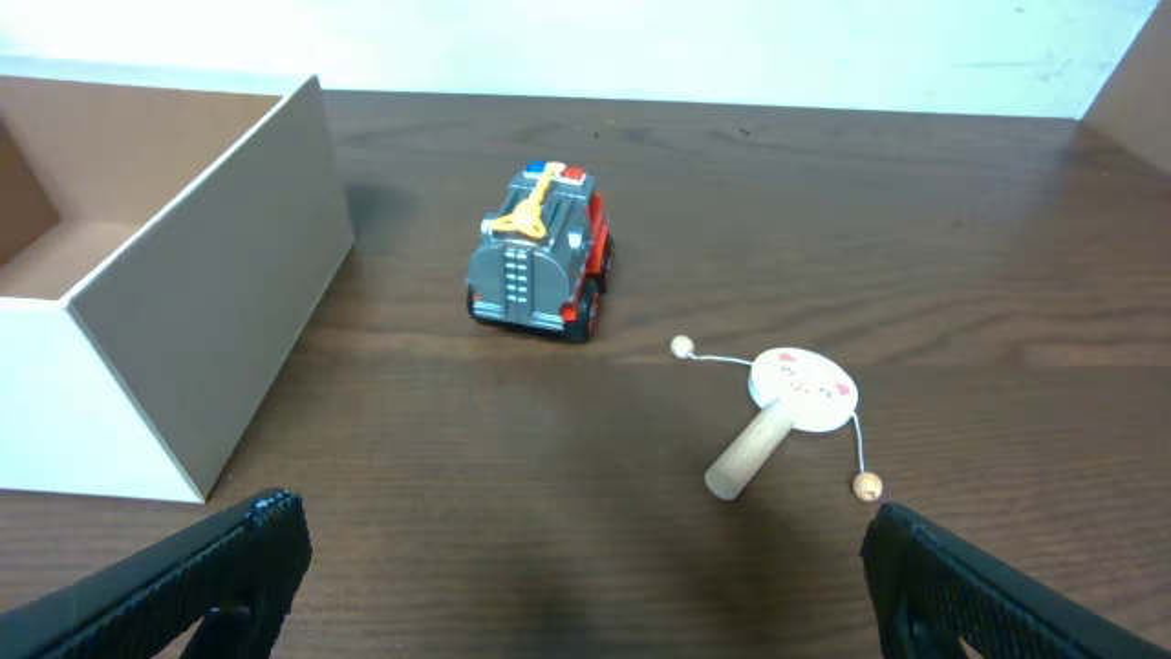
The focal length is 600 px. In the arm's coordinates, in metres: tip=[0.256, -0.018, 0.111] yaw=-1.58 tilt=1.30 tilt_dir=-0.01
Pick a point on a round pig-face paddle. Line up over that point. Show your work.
Round pig-face paddle: pixel (802, 390)
Spot straight below the gripper: below the image
Offset right in the image ≈ 0.101 m
Offset up in the image ≈ 0.141 m
Image right, in the arm's axes = (cos(yaw), sin(yaw)) = (cos(-1.58), sin(-1.58)) = (-0.009, -1.000)
Image up, in the arm's axes = (-sin(yaw), cos(yaw)) = (1.000, -0.009)
Move = offset right × image right + offset up × image up = 0.101 × (-0.009, -1.000) + 0.141 × (1.000, -0.009) = (0.140, -0.102) m
Goal = tip + move = (0.256, -0.018) + (0.140, -0.102) = (0.396, -0.120) m
Length of the move = √(0.140² + (-0.102)²) = 0.173 m
Lined up before the move (within 0.02 m)? 0.173 ≥ 0.02, so no
